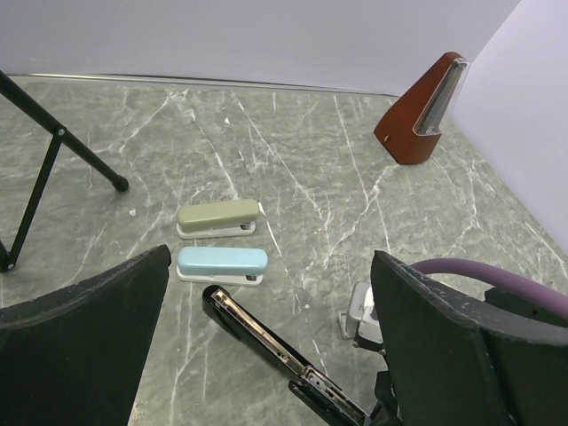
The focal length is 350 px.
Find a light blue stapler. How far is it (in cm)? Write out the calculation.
Position in the image: (224, 265)
Endpoints: (178, 263), (265, 268)
Span in pixels = √((265 - 178)² + (268 - 263)²) = 87 px
Physical span ≈ 10.1 cm
Distance from the camera = focal length · physical span / span in pixels = 350 · 10.1 / 87 = 40.6 cm
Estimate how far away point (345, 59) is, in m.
0.759
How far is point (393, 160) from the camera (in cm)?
70.1
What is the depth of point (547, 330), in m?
0.067
